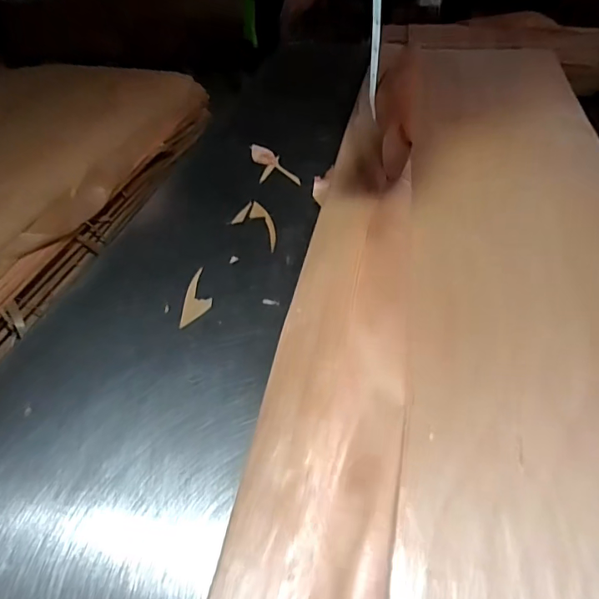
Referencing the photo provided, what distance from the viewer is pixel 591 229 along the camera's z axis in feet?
3.406

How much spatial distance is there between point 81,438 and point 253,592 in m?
0.361

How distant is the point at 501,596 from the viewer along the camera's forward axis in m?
0.547

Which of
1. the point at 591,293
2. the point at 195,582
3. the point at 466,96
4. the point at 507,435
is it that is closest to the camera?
the point at 195,582

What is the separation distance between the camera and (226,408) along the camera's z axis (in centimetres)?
75.1

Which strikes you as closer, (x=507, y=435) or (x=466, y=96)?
(x=507, y=435)

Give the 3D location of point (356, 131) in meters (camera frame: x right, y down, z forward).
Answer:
(0.175, -0.515, 1.422)

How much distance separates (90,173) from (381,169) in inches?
47.16

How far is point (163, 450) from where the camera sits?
0.700 metres

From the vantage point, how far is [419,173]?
3.902 ft

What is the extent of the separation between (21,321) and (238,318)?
39.76 inches

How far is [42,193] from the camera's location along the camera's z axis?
1688 millimetres

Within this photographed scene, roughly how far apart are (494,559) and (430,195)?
0.782m

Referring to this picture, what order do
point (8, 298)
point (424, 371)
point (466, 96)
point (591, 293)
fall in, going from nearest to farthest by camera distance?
point (424, 371), point (591, 293), point (8, 298), point (466, 96)

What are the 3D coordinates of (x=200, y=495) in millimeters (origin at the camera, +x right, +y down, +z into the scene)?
(-137, 271, 653)

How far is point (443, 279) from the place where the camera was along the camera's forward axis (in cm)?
90.8

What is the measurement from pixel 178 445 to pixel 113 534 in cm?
13.9

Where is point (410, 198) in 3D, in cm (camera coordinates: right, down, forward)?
(26.4, -23.8, 109.8)

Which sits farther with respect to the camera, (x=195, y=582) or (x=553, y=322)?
(x=553, y=322)

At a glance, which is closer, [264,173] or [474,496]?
[474,496]

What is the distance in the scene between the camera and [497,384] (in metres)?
0.754

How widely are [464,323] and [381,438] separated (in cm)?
31.0

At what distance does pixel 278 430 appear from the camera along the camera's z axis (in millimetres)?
667
